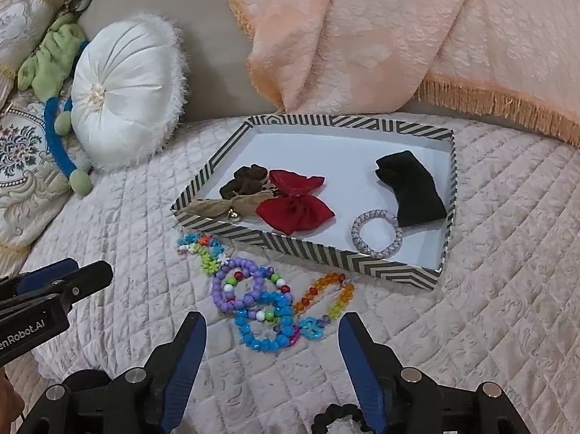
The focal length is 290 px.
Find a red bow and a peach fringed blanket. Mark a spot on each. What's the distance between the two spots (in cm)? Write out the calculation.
Red bow: at (300, 210), depth ≈ 31.0 cm
Peach fringed blanket: at (368, 27), depth ≈ 32.9 cm
Offset in the image plane ≈ 32.1 cm
Depth offset = 32.9 - 31.0 = 1.9 cm
Distance = √(offset in the image plane² + depth offset²) = √(32.1² + 1.9²) = 32.2 cm
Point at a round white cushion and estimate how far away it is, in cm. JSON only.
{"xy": [129, 80], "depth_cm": 46.8}
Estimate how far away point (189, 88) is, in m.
0.593
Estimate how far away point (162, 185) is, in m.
0.490
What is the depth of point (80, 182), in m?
0.584
